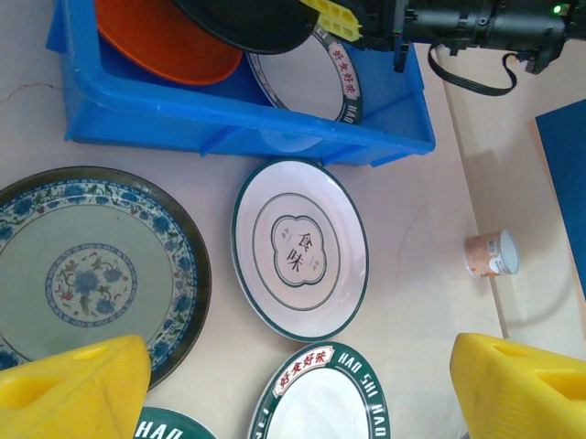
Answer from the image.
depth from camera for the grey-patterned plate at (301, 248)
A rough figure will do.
approximately 0.36 meters
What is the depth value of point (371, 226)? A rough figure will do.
approximately 0.46 meters
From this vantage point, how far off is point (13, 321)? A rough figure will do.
approximately 0.20 meters
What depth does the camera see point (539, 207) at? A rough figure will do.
approximately 0.67 meters
